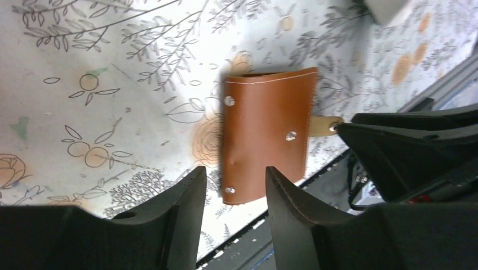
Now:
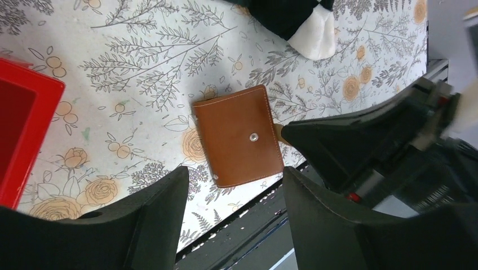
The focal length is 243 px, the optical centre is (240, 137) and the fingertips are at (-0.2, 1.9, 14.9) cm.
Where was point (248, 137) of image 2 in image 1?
[285, 135]
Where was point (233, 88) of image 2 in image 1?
[274, 59]
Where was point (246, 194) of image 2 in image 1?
[264, 203]
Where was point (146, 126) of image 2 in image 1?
[136, 115]
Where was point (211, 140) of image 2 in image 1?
[241, 136]
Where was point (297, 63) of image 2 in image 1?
[357, 29]
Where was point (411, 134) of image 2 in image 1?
out of view
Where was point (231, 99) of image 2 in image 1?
[279, 80]
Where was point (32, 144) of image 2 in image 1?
out of view
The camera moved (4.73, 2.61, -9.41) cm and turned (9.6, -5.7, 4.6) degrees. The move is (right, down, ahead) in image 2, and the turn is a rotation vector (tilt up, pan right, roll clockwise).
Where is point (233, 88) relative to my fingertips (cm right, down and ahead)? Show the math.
Same point in image 1: (274, 59)
Lens distortion: small
Corrected for the turn = (274, 59) rotated by (-9.6, 5.7, -4.6) degrees = (293, 98)
Disparity in x = 293 - 233 = 60 px
Pixels from centre = 293 - 240 = 53 px
Depth = (focal length * move right - pixels from centre * move ahead) / disparity = (243 * 4.73 - 53 * (-9.41)) / 60 = (1149.39 - (-498.73)) / 60 = 1648.12 / 60 = 27.5 cm
Right of the camera = (x - centre x) * depth / focal length = (233 - 240) * 27.5 / 243 = -0.8 cm
Down from the camera = (y - centre y) * depth / focal length = (88 - 137) * 27.5 / 243 = -5.5 cm
Offset = (right, down, depth) - fingertips = (-0.8, -5.5, 27.5) - (-0.2, 1.9, 14.9) = (-0.6, -7.4, 12.6) cm
Between the fingers? no
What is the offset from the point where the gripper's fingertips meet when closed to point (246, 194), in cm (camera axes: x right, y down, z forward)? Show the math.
Same point in image 1: (264, 203)
Lens distortion: small
Corrected for the turn = (264, 203) rotated by (-9.6, 5.7, -4.6) degrees = (298, 247)
Disparity in y = 247 - 194 = 53 px
Pixels from centre = 247 - 137 = 110 px
Depth = (focal length * move down - pixels from centre * move ahead) / disparity = (243 * 2.61 - 110 * (-9.41)) / 53 = (634.23 - (-1035.1)) / 53 = 1669.33 / 53 = 31.5 cm
Right of the camera = (x - centre x) * depth / focal length = (246 - 240) * 31.5 / 243 = 0.8 cm
Down from the camera = (y - centre y) * depth / focal length = (194 - 137) * 31.5 / 243 = 7.4 cm
Offset = (right, down, depth) - fingertips = (0.8, 7.4, 31.5) - (-0.2, 1.9, 14.9) = (1.0, 5.5, 16.6) cm
Between the fingers? no
